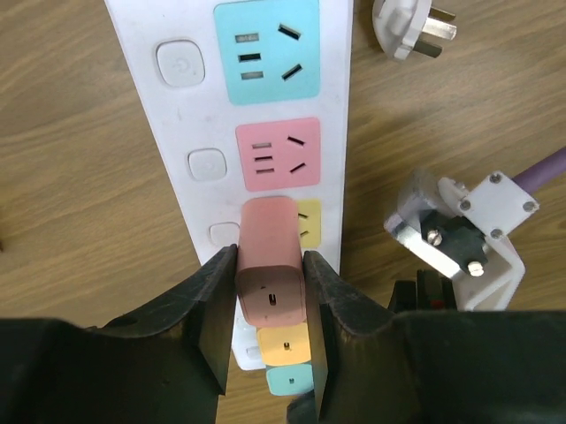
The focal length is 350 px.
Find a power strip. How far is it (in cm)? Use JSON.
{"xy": [242, 81], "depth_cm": 13.3}
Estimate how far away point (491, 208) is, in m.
0.127
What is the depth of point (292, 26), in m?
0.123
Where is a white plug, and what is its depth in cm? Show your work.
Pixel: (400, 19)
Opposite edges: (375, 30), (455, 30)
Apparent size = 455 - 375 = 80 px
Physical size ≈ 3.9 cm
Distance = focal length * physical size / apparent size = 350 * 3.9 / 80 = 17.1 cm
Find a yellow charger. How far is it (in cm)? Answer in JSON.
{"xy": [284, 344], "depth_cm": 17.1}
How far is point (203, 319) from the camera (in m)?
0.085
